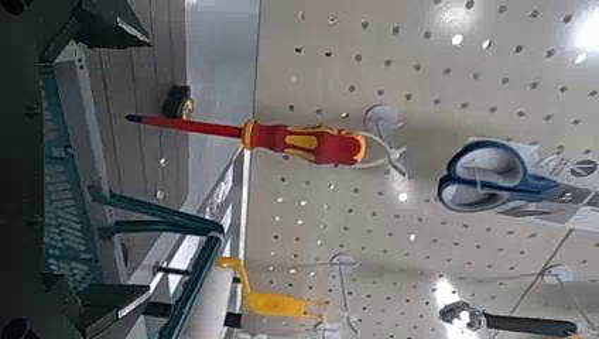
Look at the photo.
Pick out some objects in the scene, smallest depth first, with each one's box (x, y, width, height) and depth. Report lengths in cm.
1. red and yellow screwdriver: [126, 114, 240, 51], 24.6 cm
2. blue-handled scissors: [438, 140, 157, 76], 25.4 cm
3. white pegboard hook: [463, 157, 22, 37], 25.5 cm
4. white pegboard hook: [353, 105, 55, 74], 32.0 cm
5. yellow plastic tool: [218, 257, 111, 64], 34.3 cm
6. white pegboard hook: [542, 264, 57, 68], 40.5 cm
7. white pegboard hook: [329, 253, 30, 83], 41.6 cm
8. black and yellow object: [162, 85, 33, 35], 70.9 cm

